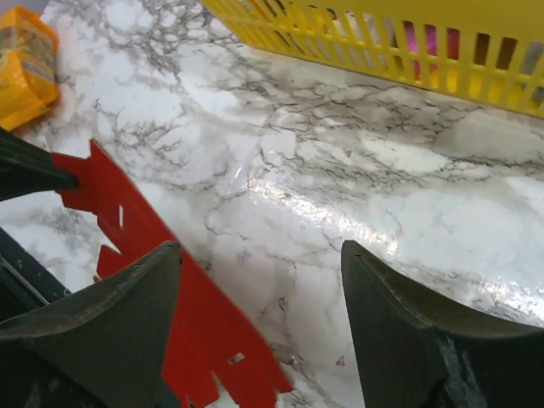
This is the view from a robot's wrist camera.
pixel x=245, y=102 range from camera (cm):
42.4
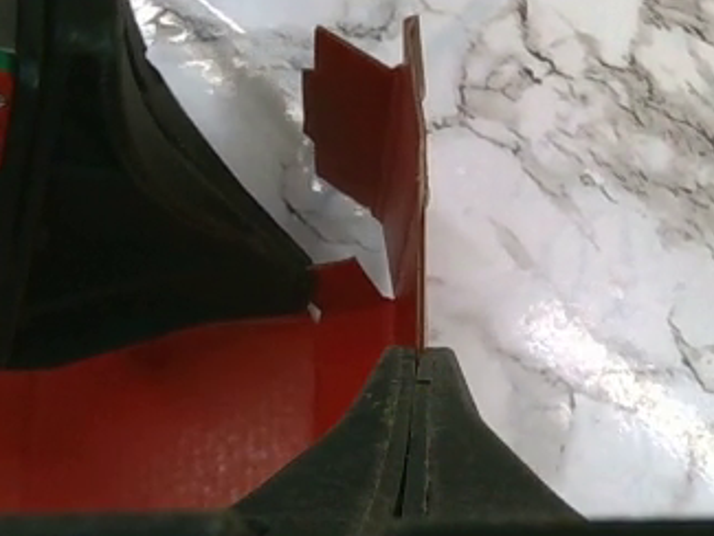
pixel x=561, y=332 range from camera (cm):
26.1
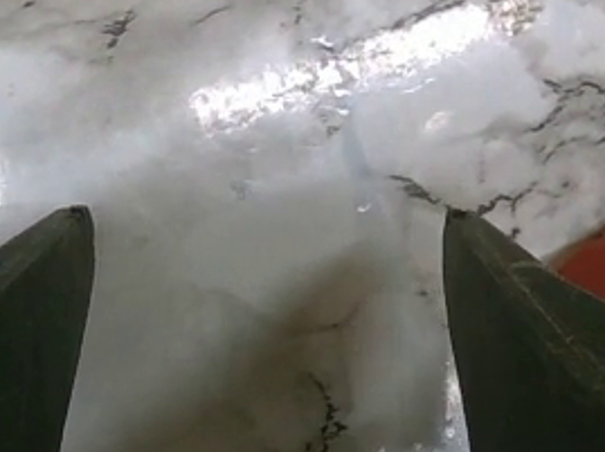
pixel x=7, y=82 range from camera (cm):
15.2
